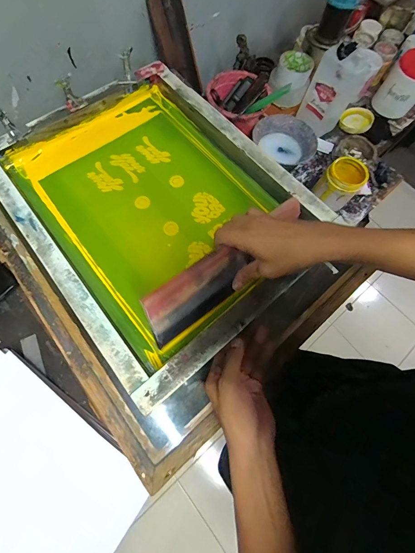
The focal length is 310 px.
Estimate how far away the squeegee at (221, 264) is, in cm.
42.6
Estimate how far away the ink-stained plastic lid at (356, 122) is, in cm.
85.1
